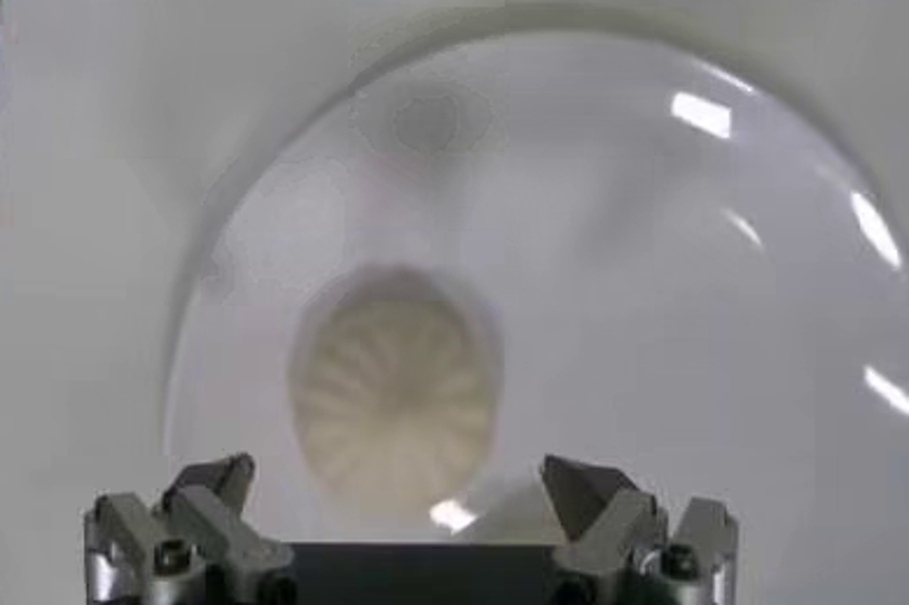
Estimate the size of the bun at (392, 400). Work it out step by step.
True span ≈ 8.6 cm
Edge pixels: (342, 300), (442, 498)
Apparent span = √((442 − 342)² + (498 − 300)²) = 222 px
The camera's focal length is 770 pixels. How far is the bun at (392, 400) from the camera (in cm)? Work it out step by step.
Depth = focal length × true span ÷ apparent span = 770 × 8.6 ÷ 222 = 29.8 cm
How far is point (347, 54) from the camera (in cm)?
32.3
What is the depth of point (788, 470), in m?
0.327
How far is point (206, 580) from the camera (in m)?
0.149
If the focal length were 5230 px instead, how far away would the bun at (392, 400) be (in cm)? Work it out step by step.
Depth = focal length × true span ÷ apparent span = 5230 × 8.6 ÷ 222 = 202.6 cm
